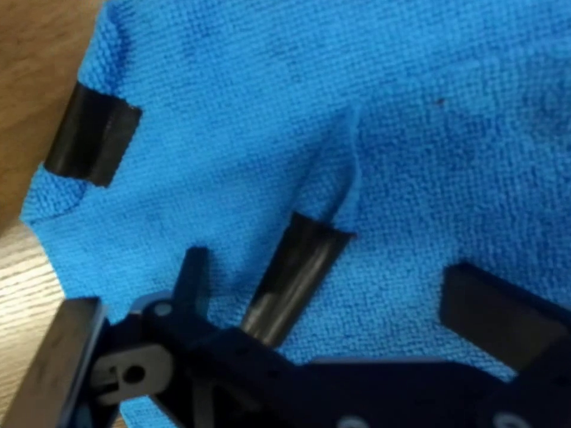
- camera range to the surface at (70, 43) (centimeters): 14
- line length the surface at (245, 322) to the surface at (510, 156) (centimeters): 10
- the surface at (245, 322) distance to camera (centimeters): 15
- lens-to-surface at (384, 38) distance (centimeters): 13
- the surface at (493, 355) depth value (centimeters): 14
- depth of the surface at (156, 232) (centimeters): 15
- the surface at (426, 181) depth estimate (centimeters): 14
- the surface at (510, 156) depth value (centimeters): 13
